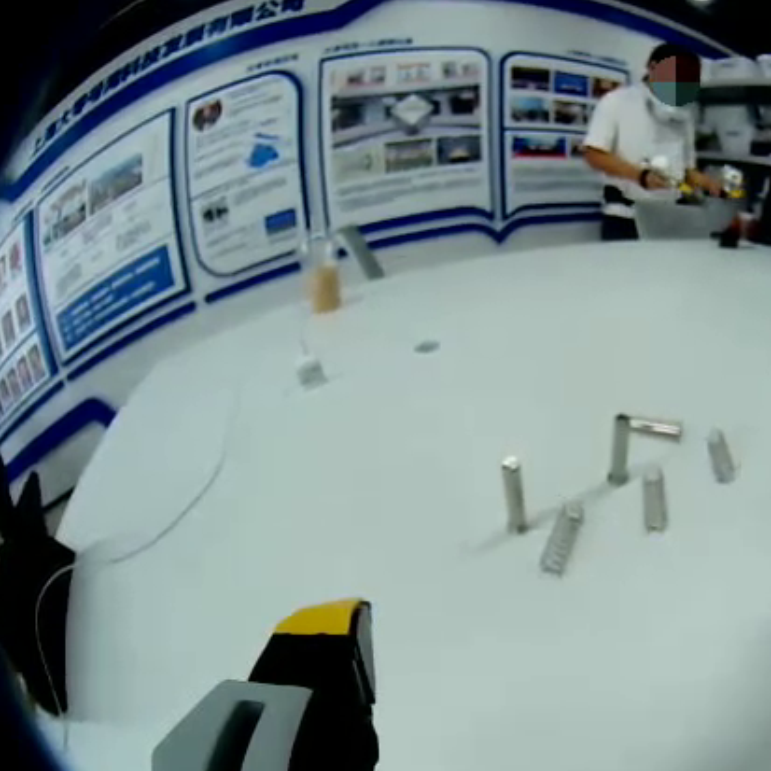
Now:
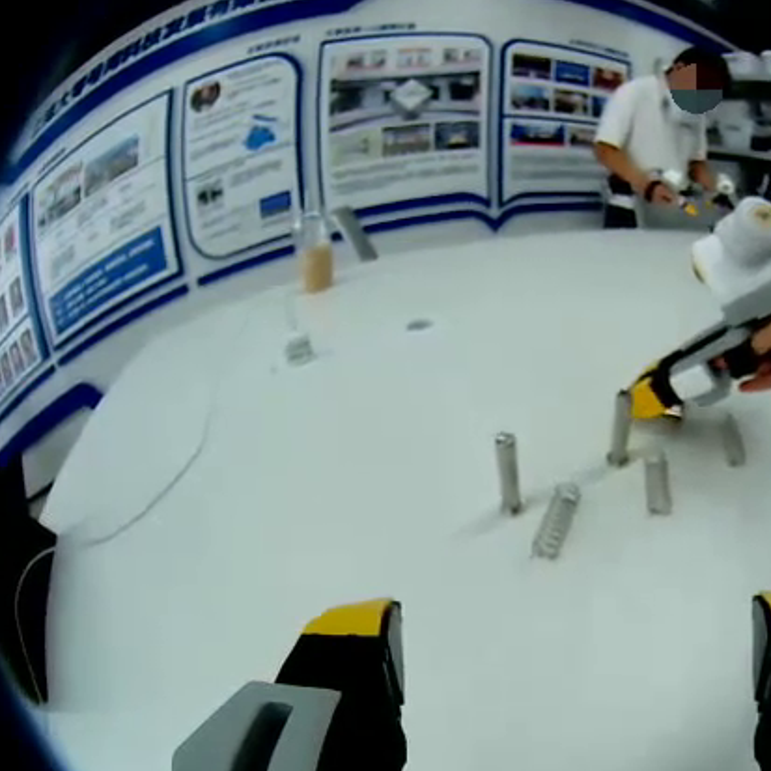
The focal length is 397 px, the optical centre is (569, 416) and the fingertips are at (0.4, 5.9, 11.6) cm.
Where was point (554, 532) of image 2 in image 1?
[559, 550]
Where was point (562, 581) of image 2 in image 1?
[569, 596]
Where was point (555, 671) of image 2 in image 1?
[560, 678]
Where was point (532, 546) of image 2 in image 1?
[540, 563]
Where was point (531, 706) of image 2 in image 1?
[537, 711]
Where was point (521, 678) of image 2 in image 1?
[528, 685]
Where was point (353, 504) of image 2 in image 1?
[367, 526]
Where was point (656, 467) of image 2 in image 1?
[653, 485]
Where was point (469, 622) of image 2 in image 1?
[479, 634]
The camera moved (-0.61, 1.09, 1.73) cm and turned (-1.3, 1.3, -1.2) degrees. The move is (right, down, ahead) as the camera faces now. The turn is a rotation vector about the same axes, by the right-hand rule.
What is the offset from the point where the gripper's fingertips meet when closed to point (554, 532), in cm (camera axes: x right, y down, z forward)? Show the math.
Same point in image 1: (559, 550)
Lens distortion: small
Without the rotation = (559, 550) rotated by (1.3, -1.3, 1.2) degrees = (547, 540)
Disparity in y = 540 - 532 = 8 px, too small to triangulate
Depth ~ 23.5 cm
Right of the camera ~ -1.0 cm
Down from the camera ~ 7.1 cm
Offset = (right, down, depth) - fingertips = (-1.0, 7.1, 23.5) - (0.4, 5.9, 11.6) = (-1.4, 1.2, 11.9) cm
Between the fingers? no
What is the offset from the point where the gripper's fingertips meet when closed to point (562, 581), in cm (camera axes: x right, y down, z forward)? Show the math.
Same point in image 1: (569, 596)
Lens distortion: small
Without the rotation = (569, 596) rotated by (1.3, -1.3, 1.2) degrees = (556, 585)
Disparity in x = 556 - 562 = -6 px, too small to triangulate
Depth ~ 20.8 cm
Right of the camera ~ -0.4 cm
Down from the camera ~ 9.2 cm
Offset = (right, down, depth) - fingertips = (-0.4, 9.2, 20.8) - (0.4, 5.9, 11.6) = (-0.8, 3.3, 9.2) cm
Between the fingers? no
